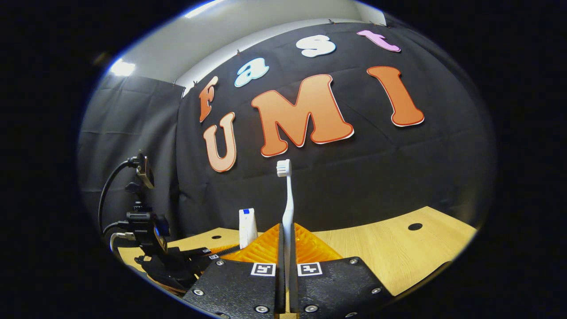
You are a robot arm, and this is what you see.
estimated depth of the spot at pixel (357, 97) - 39.4 cm.
camera-to-spot at pixel (243, 263) distance - 6.3 cm.
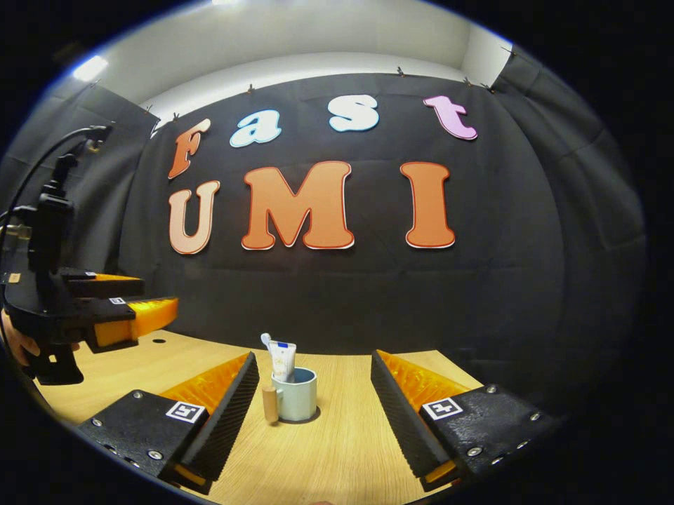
estimated depth of the spot at pixel (231, 159) - 70.6 cm.
camera-to-spot at pixel (173, 189) distance - 76.9 cm.
